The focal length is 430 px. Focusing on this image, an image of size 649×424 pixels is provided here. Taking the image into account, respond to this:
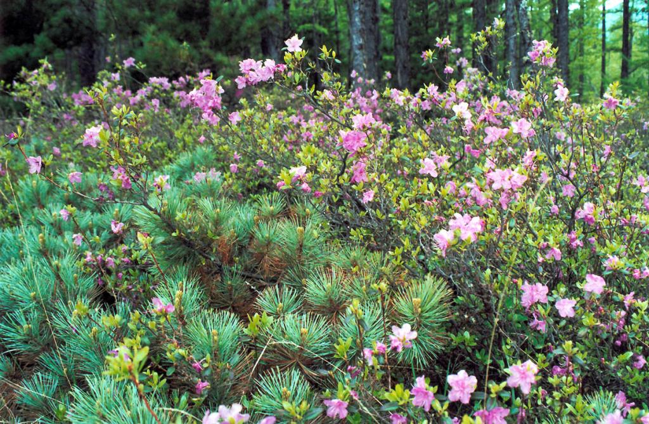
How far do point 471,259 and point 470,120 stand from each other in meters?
0.90

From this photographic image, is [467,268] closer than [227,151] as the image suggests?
Yes

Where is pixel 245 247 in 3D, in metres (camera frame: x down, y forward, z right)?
(0.22, 2.63, -0.48)

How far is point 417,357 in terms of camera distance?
1769 millimetres

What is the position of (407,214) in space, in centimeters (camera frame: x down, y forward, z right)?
(1, 224, 43)

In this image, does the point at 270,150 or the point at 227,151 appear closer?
the point at 270,150

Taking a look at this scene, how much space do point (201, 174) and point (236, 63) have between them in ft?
19.8

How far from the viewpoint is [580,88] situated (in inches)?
810

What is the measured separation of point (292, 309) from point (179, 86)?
4.97 metres

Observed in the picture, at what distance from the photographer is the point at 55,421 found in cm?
168

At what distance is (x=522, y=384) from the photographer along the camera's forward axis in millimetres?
1237

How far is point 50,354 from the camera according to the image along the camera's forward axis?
6.77 ft

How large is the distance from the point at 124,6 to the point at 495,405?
10327 mm

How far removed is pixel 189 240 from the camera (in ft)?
7.90

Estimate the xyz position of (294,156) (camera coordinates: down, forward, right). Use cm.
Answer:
(-50, 391, -27)

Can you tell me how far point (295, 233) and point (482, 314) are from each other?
107 cm

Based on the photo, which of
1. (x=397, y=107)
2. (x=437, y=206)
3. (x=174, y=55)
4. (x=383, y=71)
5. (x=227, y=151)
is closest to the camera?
(x=437, y=206)

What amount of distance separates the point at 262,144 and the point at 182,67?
246 inches

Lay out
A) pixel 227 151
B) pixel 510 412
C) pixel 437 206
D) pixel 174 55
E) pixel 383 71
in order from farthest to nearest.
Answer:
pixel 383 71 → pixel 174 55 → pixel 227 151 → pixel 437 206 → pixel 510 412

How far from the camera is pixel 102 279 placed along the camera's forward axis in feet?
8.14

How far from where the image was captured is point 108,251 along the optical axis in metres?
2.53

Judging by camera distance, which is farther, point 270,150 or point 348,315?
point 270,150

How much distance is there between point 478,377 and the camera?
202 cm
